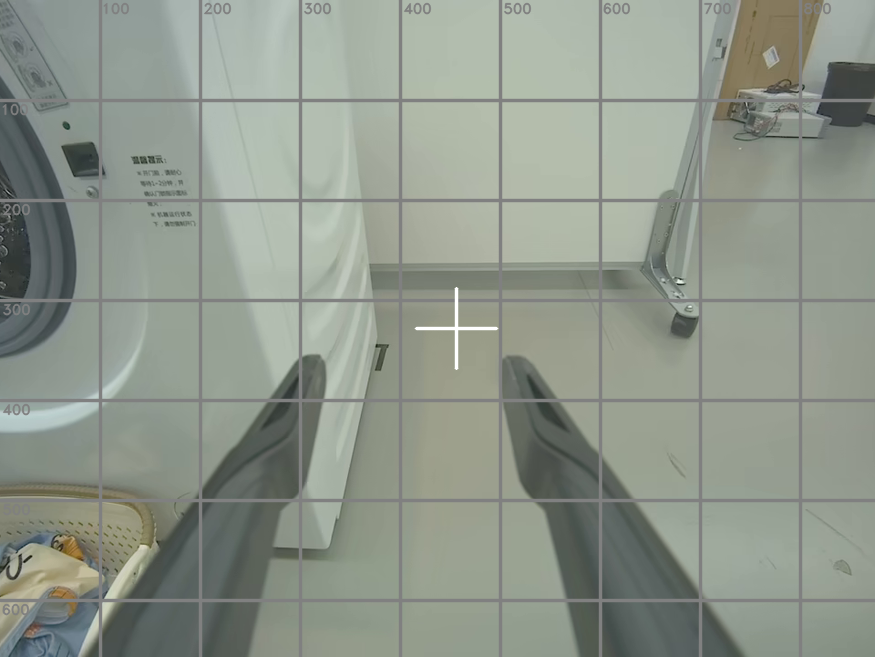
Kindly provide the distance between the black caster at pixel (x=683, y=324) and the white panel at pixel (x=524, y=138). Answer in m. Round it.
0.5
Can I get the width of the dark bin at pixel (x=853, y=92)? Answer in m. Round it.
0.2
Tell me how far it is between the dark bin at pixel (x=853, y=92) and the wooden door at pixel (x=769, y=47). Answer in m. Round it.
0.5
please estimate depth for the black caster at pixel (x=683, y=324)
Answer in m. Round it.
0.8
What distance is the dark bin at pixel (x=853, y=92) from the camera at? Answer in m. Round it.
2.0
